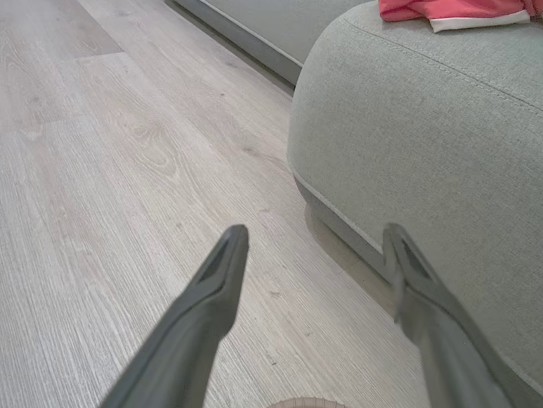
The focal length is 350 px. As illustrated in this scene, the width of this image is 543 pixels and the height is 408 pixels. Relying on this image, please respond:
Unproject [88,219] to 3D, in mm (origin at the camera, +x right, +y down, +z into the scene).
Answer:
(-289, 23, 593)

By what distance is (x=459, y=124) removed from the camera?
287 millimetres

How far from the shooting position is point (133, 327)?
0.47m

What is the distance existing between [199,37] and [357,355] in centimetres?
111.4

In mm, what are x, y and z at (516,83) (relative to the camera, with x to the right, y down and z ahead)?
(214, -107, 268)

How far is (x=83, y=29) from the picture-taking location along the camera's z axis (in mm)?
1149

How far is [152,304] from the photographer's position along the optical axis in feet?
1.62

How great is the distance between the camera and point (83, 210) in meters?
0.60

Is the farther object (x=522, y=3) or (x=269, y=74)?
(x=269, y=74)

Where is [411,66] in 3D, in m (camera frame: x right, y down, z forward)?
(0.139, -0.139, 0.323)

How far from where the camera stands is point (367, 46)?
361 mm

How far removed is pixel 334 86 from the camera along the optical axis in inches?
15.62

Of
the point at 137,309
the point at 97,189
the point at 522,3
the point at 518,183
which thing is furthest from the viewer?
the point at 97,189

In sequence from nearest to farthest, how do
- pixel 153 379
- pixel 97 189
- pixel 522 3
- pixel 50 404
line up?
pixel 153 379 → pixel 522 3 → pixel 50 404 → pixel 97 189

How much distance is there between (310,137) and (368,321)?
0.27 meters

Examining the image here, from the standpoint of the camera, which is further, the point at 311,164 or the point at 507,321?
the point at 311,164

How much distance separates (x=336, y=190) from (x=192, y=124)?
471 millimetres

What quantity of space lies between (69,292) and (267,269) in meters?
0.27

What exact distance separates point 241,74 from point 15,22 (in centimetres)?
75.8

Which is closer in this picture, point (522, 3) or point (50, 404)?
point (522, 3)

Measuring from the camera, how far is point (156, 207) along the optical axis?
619 millimetres

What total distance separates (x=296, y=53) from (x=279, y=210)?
0.41m

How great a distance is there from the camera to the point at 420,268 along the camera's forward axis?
86mm
